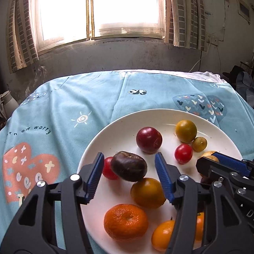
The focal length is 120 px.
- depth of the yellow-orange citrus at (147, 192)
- 4.4in.
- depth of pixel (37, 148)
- 7.3in.
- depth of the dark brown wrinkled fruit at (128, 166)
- 4.5in.
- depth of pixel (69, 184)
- 2.7in.
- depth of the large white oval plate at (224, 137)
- 6.5in.
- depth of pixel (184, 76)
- 16.7in.
